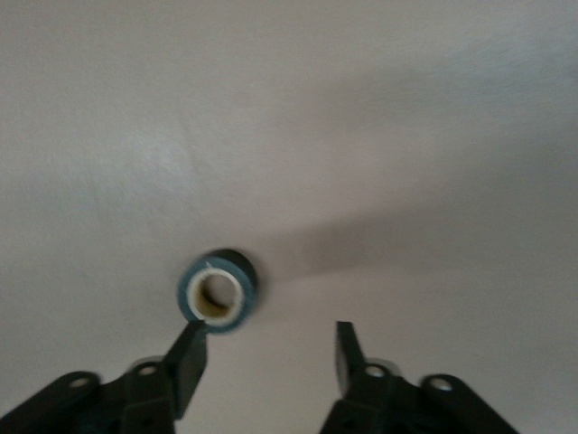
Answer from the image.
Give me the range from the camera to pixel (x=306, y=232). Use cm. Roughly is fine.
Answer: 23 centimeters.
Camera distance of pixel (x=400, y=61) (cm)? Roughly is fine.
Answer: 20 centimeters.
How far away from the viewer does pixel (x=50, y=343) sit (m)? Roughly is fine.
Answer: 0.26 meters.
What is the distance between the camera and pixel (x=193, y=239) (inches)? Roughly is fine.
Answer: 9 inches.
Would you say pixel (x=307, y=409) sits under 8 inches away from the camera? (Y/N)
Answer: N.
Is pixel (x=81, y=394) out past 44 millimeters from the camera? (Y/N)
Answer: Y.
